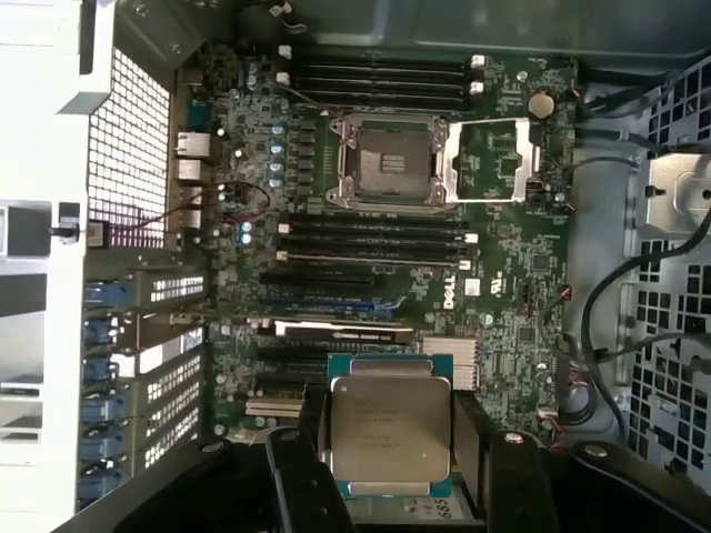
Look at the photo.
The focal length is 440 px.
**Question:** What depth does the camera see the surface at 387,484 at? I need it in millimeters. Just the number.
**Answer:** 156

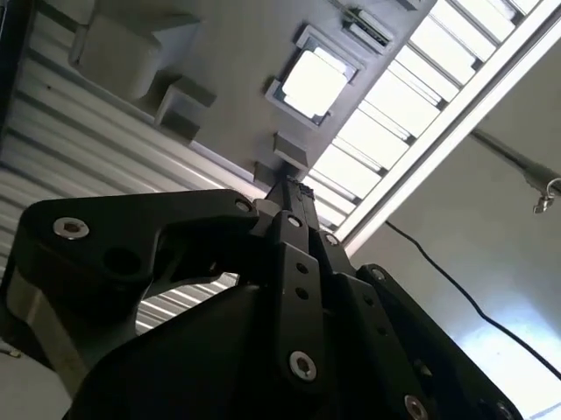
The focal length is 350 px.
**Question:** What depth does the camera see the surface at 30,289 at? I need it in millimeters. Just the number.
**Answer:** 69

